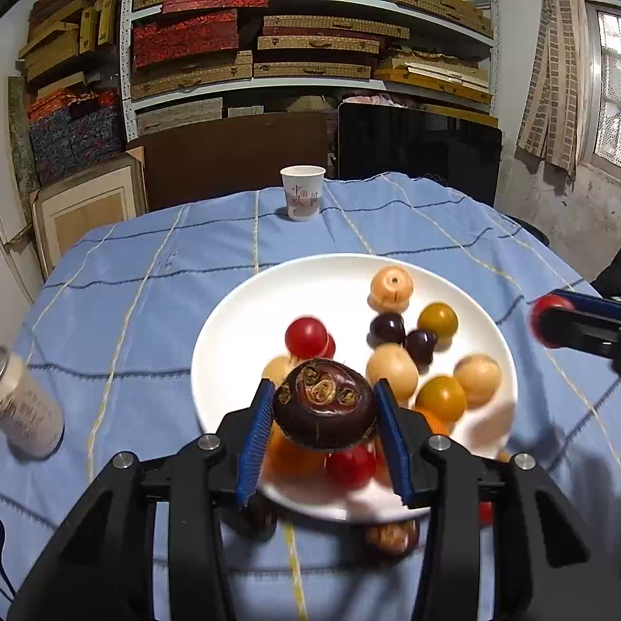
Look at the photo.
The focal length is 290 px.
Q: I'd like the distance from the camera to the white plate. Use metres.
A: The distance from the camera to the white plate comes out to 0.261 m.
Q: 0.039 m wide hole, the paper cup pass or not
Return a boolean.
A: False
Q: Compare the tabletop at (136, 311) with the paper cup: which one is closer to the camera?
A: In the comparison between the tabletop and the paper cup, the closer to the camera is the tabletop.
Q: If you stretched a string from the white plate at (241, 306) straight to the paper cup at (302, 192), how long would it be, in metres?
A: A string stretched from the white plate to the paper cup would measure 0.256 m.
